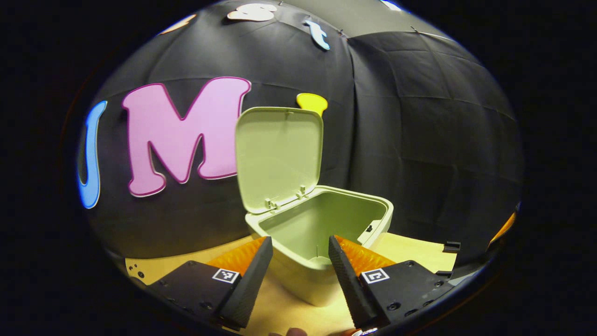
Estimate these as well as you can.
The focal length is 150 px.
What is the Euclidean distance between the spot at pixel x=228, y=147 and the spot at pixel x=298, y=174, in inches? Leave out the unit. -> 7.2
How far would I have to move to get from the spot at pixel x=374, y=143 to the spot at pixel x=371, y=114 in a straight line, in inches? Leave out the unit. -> 6.2
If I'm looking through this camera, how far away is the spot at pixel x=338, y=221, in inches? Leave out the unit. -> 11.6
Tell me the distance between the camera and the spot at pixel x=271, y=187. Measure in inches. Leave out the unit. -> 9.4
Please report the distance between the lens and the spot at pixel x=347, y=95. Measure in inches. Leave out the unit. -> 21.2
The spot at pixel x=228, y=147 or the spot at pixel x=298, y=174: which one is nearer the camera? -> spot at pixel x=298, y=174
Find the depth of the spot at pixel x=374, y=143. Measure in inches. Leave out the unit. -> 23.7
